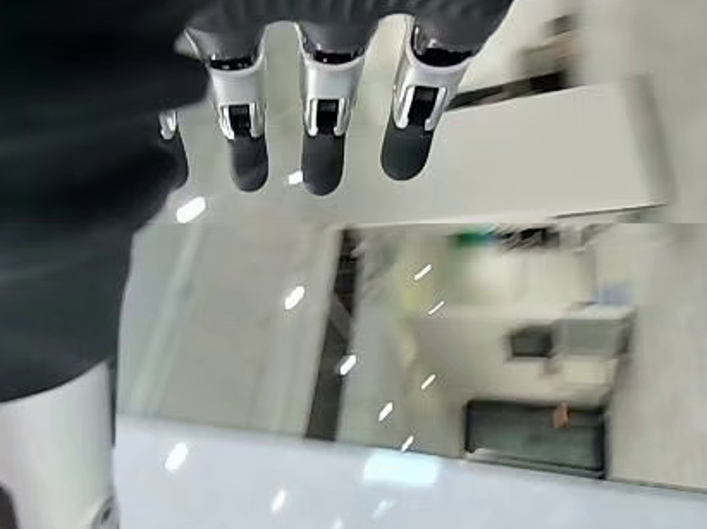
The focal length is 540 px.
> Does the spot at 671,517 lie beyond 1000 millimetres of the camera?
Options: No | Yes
No
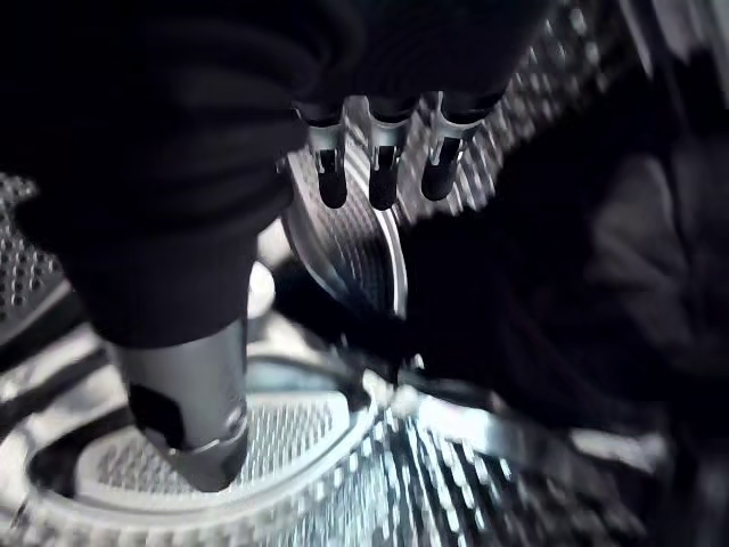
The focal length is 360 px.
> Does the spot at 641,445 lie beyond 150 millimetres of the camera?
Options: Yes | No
Yes
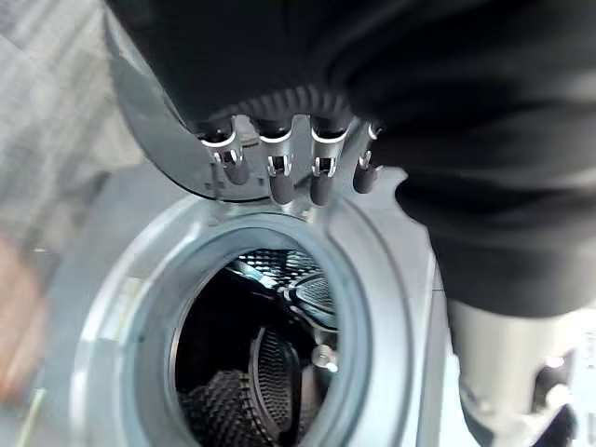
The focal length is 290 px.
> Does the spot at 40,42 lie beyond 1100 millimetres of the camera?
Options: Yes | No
No
